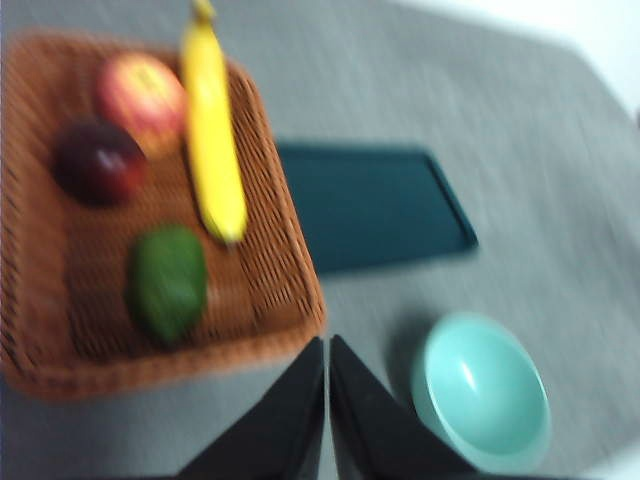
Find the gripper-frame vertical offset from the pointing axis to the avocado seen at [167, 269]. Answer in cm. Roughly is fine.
Shift 5 cm down.

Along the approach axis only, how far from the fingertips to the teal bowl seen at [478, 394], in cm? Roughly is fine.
Roughly 24 cm.

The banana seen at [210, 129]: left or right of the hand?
Going by the photo, left.

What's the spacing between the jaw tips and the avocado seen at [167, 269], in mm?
About 209 mm from the avocado seen at [167, 269].

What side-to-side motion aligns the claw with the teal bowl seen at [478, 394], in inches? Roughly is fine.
5 in to the right or so.

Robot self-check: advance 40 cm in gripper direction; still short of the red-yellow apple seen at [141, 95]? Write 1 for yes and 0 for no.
0

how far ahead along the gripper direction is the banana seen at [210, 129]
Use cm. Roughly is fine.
Still 29 cm.

